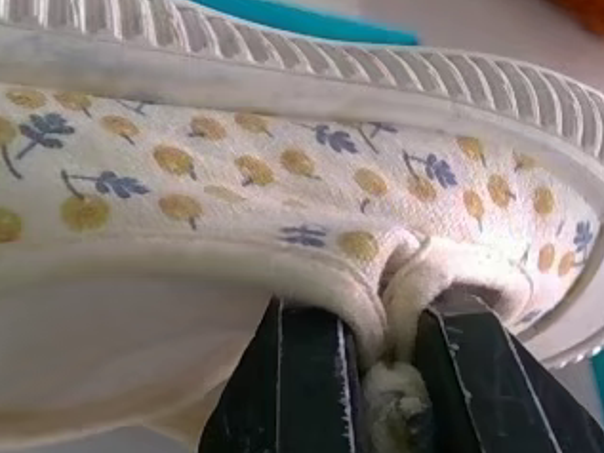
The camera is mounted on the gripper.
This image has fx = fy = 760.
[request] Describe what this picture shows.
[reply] A close-up shows dark gripper fingers pinching the fabric edge of a pale shoe with a floral print and a ribbed, whitish sole.
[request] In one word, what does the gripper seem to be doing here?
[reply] Grasping
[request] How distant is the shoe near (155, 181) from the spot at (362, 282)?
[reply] 2.7 cm
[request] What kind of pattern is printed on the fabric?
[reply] The fabric has a print of small yellow flower-like shapes and bluish-grey leafy sprigs on a pale background.
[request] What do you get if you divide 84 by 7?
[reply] 84 divided by 7 is 12.
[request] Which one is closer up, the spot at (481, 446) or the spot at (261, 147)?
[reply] the spot at (481, 446)
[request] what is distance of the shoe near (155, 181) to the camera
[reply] 9.0 cm
